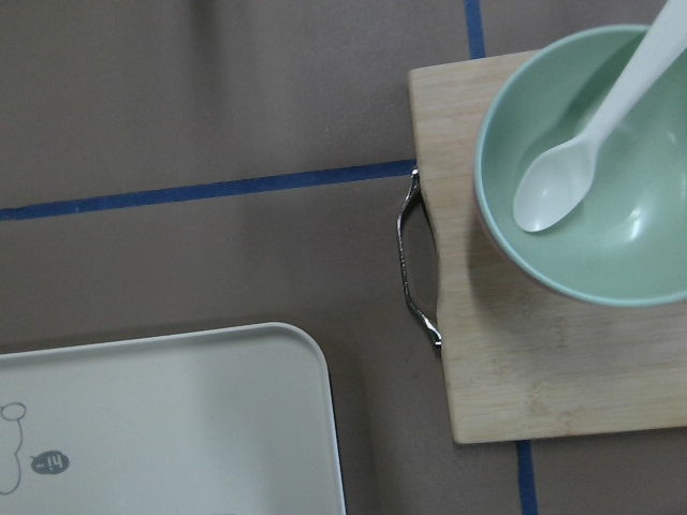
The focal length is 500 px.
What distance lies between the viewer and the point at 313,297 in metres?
0.332

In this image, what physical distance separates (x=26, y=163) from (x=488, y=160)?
32.2cm

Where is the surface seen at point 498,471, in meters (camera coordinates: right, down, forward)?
(0.098, 0.137, 0.315)

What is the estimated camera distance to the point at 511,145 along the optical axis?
0.898ft

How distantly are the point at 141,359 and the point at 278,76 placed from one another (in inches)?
8.56

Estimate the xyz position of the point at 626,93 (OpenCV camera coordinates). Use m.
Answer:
(0.136, -0.079, 0.240)

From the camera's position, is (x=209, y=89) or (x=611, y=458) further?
(x=209, y=89)

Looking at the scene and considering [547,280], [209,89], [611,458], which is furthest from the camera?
[209,89]

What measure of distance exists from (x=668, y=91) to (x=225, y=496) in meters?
0.357

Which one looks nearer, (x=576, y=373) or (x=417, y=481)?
(x=576, y=373)

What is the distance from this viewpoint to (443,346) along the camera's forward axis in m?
0.307

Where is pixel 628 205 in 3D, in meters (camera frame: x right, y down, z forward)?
(0.159, -0.028, 0.277)

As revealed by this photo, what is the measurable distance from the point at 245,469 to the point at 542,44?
1.124 ft

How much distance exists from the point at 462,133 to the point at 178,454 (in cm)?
28.3

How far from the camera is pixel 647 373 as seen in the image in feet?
0.966

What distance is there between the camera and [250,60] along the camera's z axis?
13.54 inches

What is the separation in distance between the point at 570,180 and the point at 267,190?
18.8 cm

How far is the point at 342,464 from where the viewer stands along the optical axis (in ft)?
1.069

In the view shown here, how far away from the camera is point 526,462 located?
313 millimetres

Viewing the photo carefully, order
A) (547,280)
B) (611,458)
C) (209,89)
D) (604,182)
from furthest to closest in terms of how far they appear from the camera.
(209,89), (611,458), (604,182), (547,280)

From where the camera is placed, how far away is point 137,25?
35.4 centimetres

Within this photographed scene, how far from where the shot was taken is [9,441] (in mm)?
350

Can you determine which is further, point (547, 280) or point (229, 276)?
point (229, 276)
